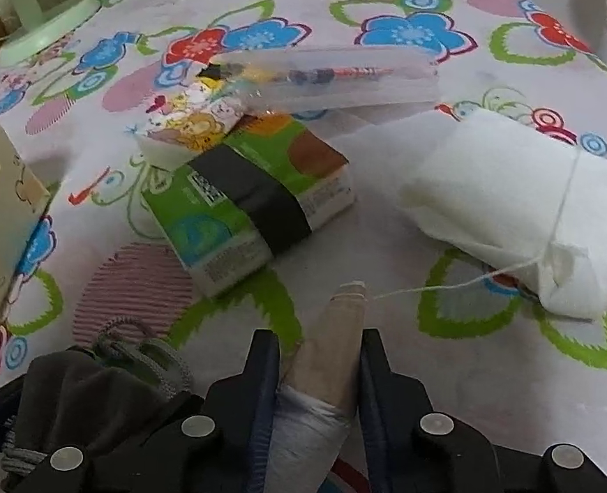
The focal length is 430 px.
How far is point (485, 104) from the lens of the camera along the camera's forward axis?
7.93 inches

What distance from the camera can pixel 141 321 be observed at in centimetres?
16.0

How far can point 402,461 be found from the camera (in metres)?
0.073

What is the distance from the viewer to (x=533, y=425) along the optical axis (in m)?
0.109

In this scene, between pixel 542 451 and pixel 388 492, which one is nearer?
pixel 388 492

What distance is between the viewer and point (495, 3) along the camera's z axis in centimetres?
28.1

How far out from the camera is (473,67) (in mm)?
224

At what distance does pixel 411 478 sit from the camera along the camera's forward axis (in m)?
0.069

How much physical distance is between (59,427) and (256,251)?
9.0 cm

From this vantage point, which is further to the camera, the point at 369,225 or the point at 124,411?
the point at 369,225

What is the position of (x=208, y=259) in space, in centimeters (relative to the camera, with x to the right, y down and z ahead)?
(-3.3, 0.5, 14.5)

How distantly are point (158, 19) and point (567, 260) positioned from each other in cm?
42.7

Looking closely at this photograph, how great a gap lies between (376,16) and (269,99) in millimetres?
168

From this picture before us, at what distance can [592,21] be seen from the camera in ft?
1.962

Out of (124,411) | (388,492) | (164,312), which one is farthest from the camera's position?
(164,312)

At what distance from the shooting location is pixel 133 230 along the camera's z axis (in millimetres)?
191

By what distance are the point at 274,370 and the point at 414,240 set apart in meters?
0.079

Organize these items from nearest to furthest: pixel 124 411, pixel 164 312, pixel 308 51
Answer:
pixel 124 411
pixel 164 312
pixel 308 51

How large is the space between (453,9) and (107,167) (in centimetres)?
27.1

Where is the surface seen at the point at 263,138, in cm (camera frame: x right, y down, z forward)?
(-1.7, -4.4, 17.2)

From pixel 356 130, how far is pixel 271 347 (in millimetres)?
130

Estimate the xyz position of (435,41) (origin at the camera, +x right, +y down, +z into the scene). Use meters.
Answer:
(0.086, -0.134, 0.250)

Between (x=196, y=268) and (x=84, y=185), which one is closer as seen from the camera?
(x=196, y=268)
